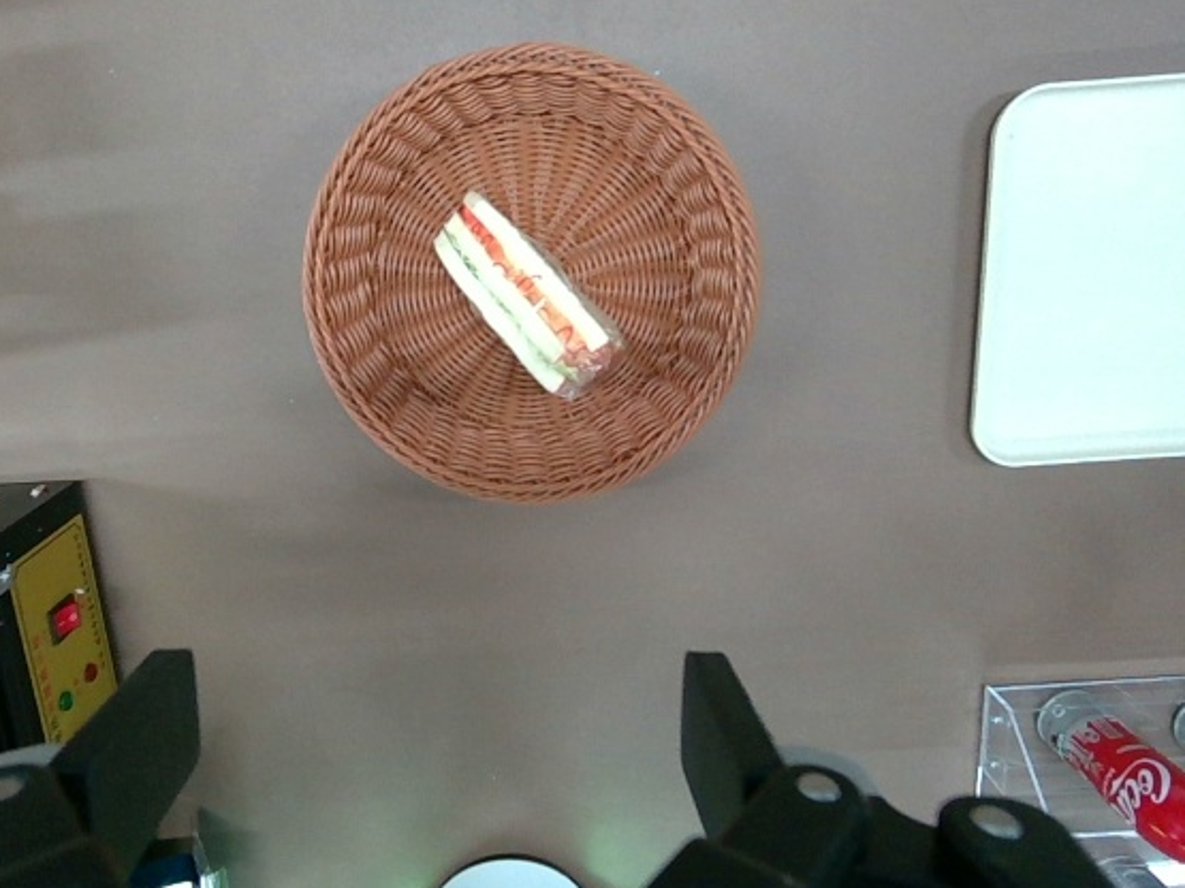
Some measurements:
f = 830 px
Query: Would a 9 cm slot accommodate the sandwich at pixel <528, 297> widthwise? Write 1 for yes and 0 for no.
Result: 1
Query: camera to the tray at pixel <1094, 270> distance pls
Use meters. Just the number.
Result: 0.574
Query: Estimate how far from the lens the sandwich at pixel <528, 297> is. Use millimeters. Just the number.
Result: 489
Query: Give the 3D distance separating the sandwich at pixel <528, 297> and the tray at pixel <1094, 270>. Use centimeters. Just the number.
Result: 40.7
